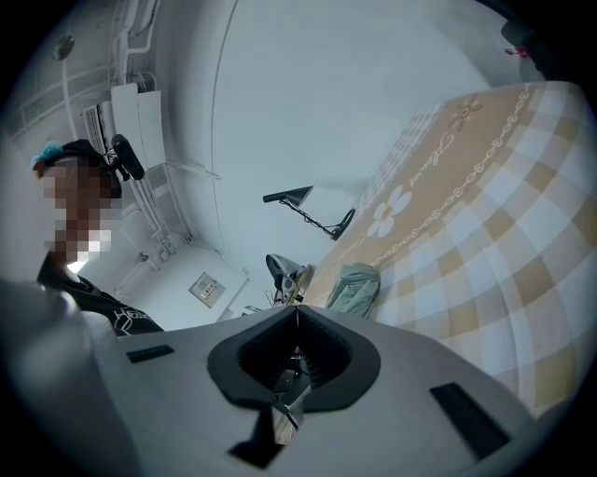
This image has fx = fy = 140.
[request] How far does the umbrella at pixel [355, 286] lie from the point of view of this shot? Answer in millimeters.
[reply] The umbrella at pixel [355, 286] sits about 217 millimeters away.
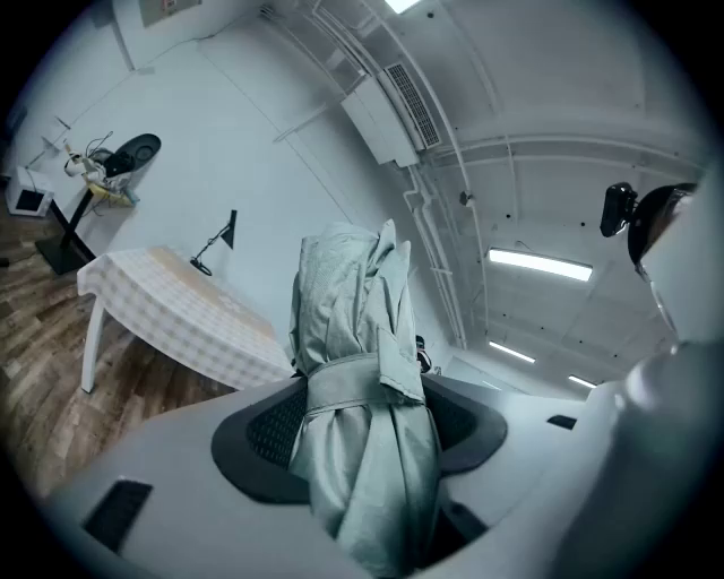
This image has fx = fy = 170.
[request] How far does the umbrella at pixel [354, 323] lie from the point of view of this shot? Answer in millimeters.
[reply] The umbrella at pixel [354, 323] sits about 100 millimeters away.
